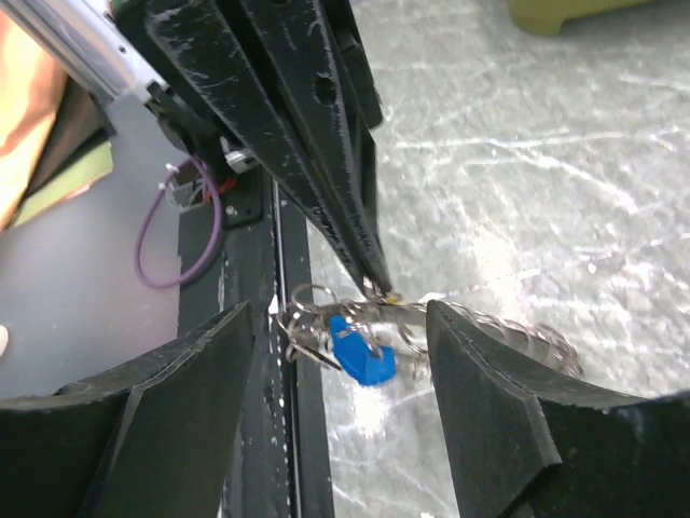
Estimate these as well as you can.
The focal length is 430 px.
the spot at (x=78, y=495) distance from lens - 0.061 metres
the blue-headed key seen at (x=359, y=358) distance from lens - 0.174 metres
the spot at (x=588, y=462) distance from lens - 0.052 metres
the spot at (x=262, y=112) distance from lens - 0.143 metres
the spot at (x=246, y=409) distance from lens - 0.394 metres
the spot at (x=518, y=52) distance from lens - 0.507 metres
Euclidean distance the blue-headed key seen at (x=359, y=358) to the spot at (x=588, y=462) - 0.126 metres
